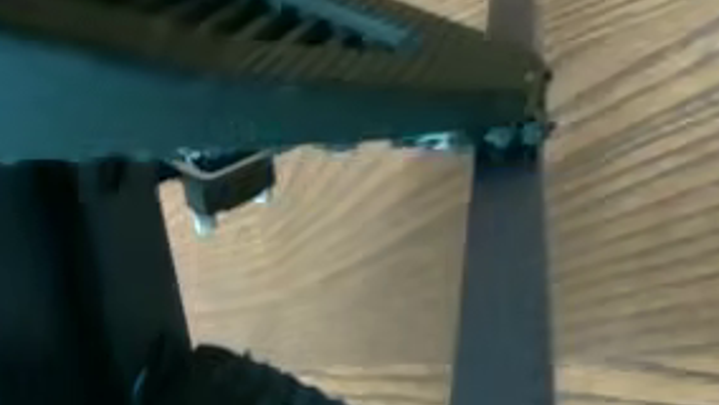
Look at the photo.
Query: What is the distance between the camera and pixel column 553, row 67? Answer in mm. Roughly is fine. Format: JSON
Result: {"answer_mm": 319}
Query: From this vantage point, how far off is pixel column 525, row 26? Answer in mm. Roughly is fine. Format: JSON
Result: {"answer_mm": 127}
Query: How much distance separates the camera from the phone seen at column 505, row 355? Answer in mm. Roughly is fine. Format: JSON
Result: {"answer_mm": 81}
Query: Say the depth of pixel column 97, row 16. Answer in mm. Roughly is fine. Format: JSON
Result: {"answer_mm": 88}
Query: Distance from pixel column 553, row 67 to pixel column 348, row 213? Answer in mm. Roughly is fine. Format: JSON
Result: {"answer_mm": 151}
